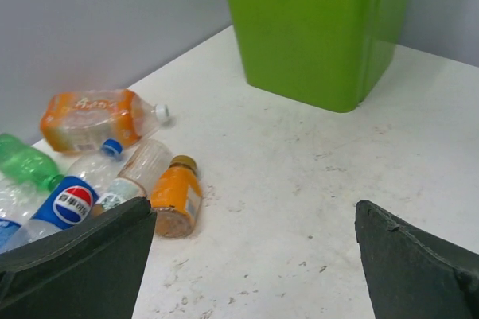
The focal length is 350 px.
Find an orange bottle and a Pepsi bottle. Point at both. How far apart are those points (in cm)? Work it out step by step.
Orange bottle: pixel (175, 193), depth ≈ 43.5 cm
Pepsi bottle: pixel (63, 212), depth ≈ 44.4 cm
Difference across the image ≈ 15.1 cm
Depth difference = 44.4 - 43.5 = 0.9 cm
Distance = √(difference across the image² + depth difference²) = √(15.1² + 0.9²) = 15.1 cm
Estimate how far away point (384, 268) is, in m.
0.112
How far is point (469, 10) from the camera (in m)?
0.647
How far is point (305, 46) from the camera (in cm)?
52.6
